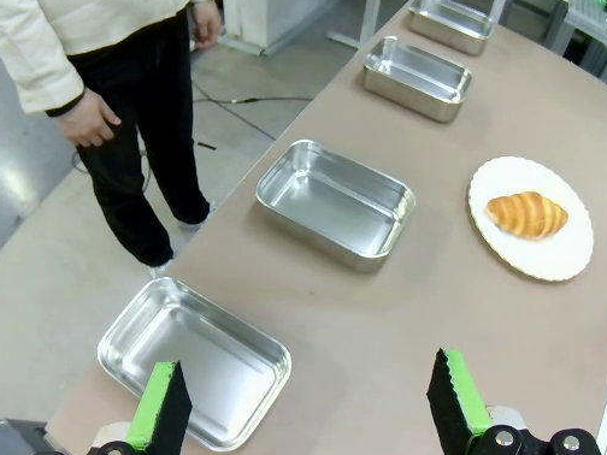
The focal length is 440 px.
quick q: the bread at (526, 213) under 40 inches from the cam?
Yep
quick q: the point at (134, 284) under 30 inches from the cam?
Nope
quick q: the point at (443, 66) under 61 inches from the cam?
Yep
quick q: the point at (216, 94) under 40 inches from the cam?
Nope
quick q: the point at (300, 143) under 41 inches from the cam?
Yep
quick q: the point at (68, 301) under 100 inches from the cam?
Yep
